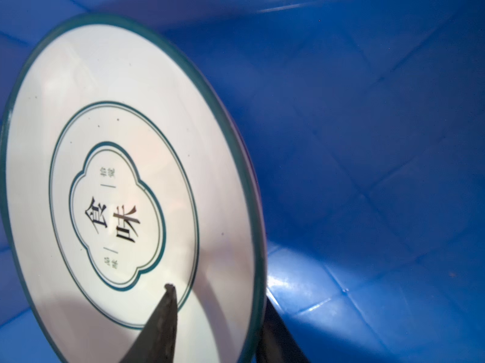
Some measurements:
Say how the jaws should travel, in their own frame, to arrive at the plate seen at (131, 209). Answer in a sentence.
To touch the plate, the robot must shift its gripper 0.046 m to the left, 0.022 m up and 0.036 m forward.

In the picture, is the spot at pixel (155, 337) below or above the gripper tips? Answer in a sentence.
The spot at pixel (155, 337) appears below the gripper tips in the picture.

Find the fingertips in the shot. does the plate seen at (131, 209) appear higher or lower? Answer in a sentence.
The plate seen at (131, 209) is higher in the shot.

